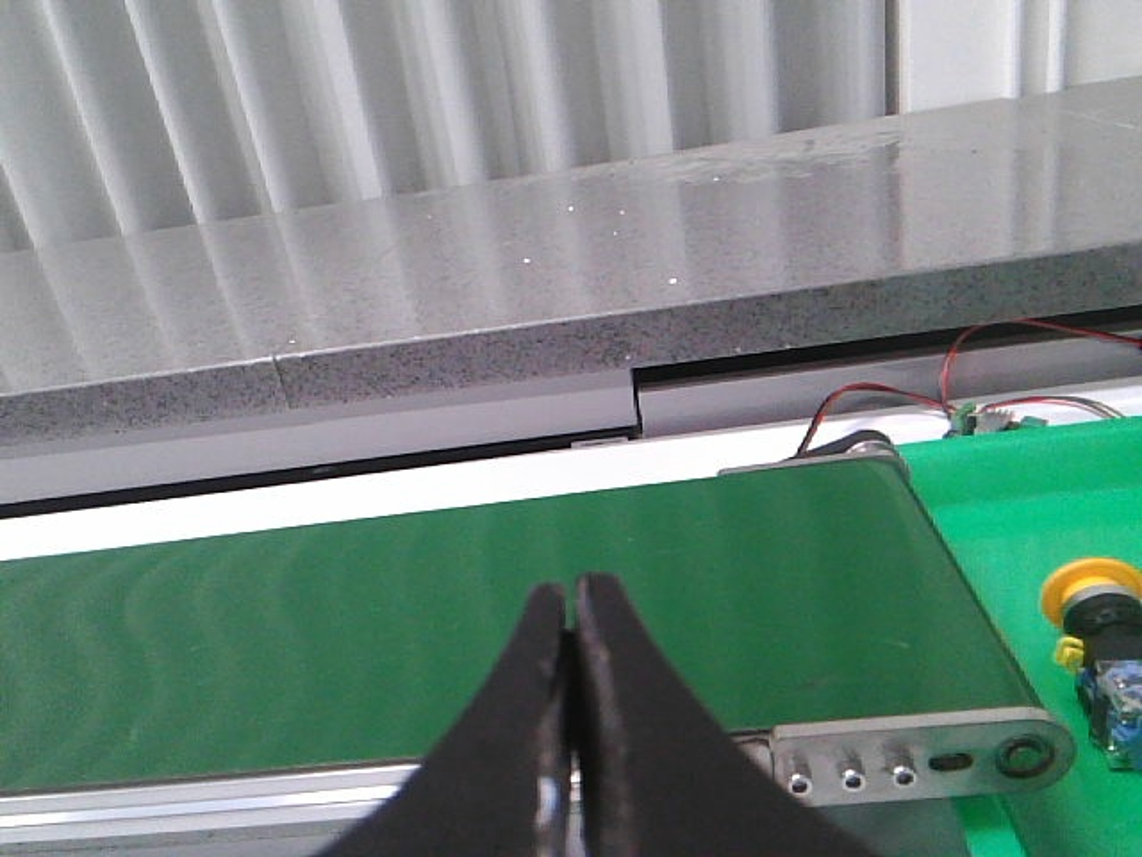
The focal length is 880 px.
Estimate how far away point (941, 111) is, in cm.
98.8
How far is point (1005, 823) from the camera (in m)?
0.258
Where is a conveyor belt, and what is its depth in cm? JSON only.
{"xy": [448, 624], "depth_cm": 32.7}
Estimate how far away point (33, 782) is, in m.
0.288
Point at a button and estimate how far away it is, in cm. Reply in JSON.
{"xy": [1103, 627], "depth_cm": 33.2}
